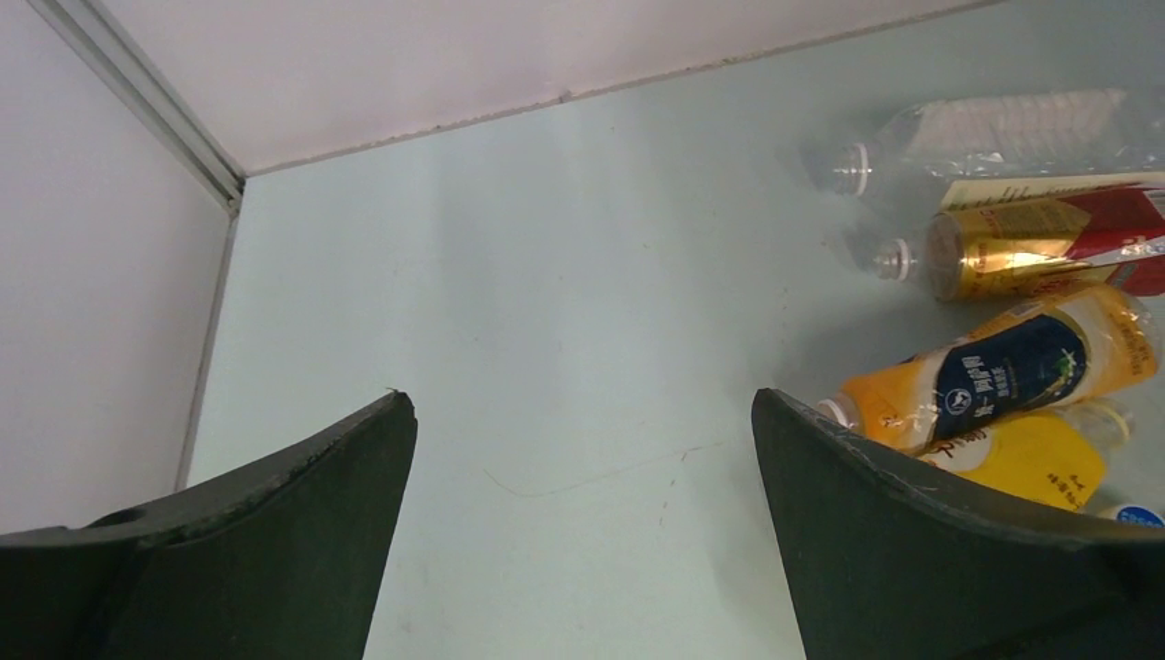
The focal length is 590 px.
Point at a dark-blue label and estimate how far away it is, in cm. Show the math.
Position in the image: (1009, 371)
Endpoints: (990, 336), (1016, 412)
Span in pixels = √((1016 − 990)² + (412 − 336)²) = 80 px
True span ≈ 4.7 cm
Distance = focal length × true span / span in pixels = 590 × 4.7 / 80 = 34.7 cm
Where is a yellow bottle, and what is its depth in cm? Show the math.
Position in the image: (1069, 347)
Endpoints: (975, 330), (1002, 417)
Span in pixels = √((1002 − 975)² + (417 − 330)²) = 91 px
True span ≈ 5.3 cm
Distance = focal length × true span / span in pixels = 590 × 5.3 / 91 = 34.4 cm
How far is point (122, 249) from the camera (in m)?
0.488
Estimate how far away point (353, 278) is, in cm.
52.7
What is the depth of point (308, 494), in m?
0.095
